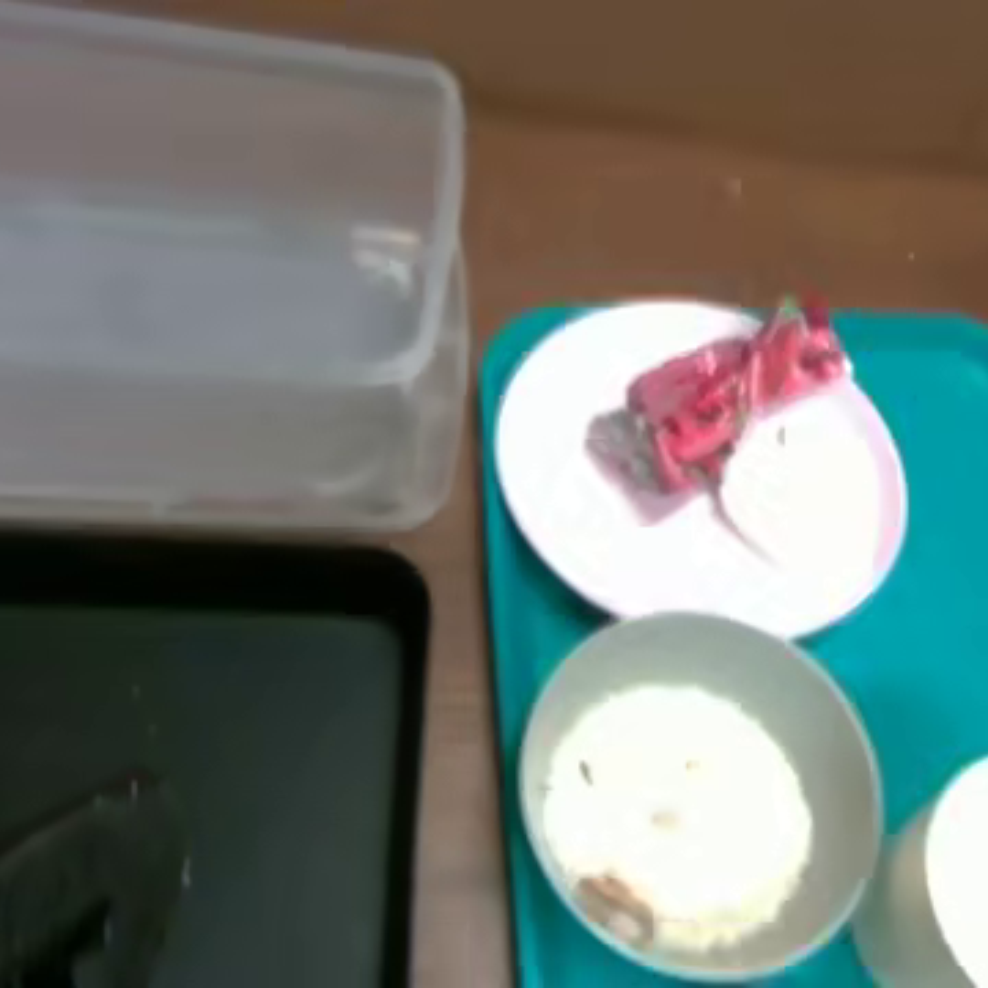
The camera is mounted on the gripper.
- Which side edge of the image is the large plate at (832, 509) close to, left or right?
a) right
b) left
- a) right
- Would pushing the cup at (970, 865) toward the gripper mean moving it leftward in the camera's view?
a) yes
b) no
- a) yes
